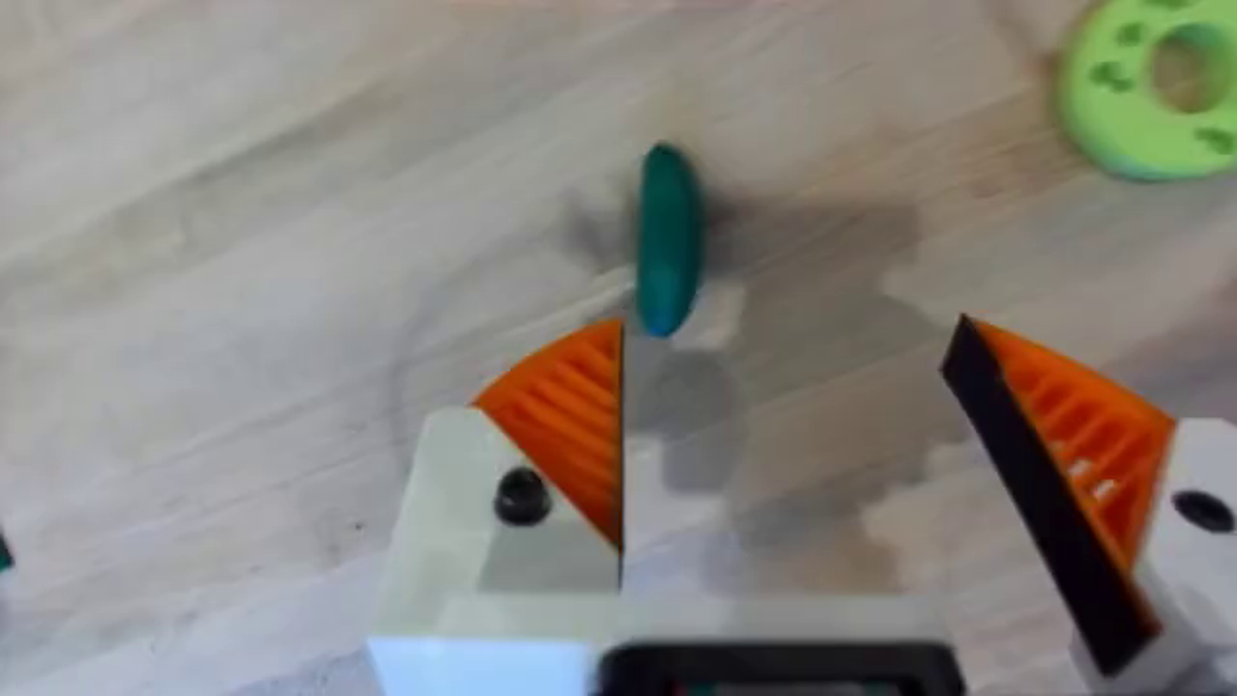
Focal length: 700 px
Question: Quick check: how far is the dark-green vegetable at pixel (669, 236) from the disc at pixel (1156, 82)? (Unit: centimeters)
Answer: 24.1 centimeters

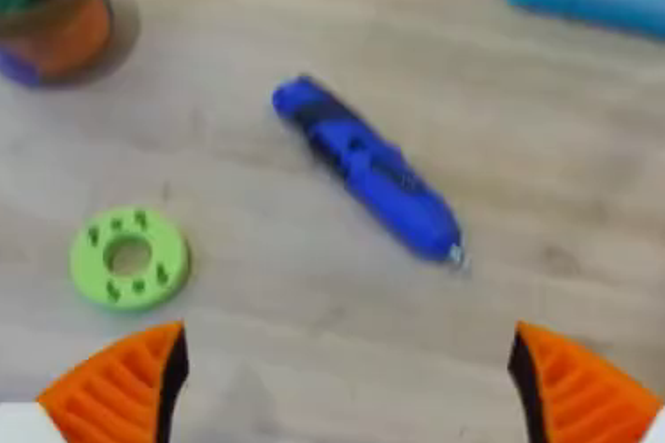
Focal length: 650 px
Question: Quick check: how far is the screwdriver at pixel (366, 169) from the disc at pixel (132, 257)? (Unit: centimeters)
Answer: 20.4 centimeters

